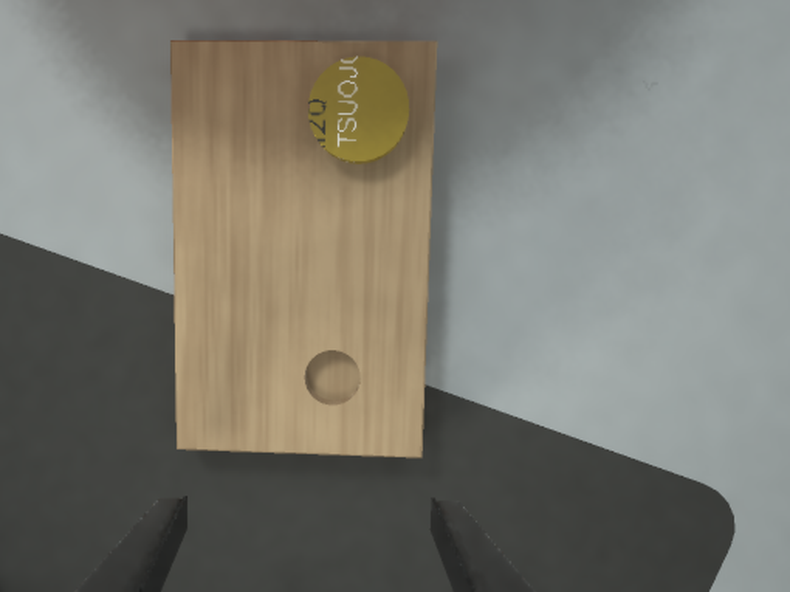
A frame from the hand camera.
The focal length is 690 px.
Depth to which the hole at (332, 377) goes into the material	0.5 cm
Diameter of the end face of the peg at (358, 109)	2.5 cm
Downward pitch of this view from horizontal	84 deg
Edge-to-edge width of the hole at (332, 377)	1.5 cm
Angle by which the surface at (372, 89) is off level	0 deg
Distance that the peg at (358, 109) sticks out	0.7 cm
